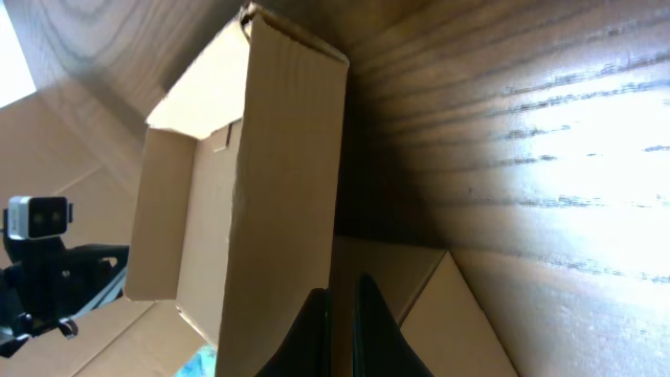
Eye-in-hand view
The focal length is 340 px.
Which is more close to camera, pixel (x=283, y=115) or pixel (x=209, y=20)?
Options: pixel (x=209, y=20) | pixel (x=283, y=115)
pixel (x=283, y=115)
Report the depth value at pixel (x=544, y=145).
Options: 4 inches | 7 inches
4 inches
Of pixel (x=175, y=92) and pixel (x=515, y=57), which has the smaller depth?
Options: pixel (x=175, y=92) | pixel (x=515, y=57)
pixel (x=515, y=57)
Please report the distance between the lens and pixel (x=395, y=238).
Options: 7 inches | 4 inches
7 inches
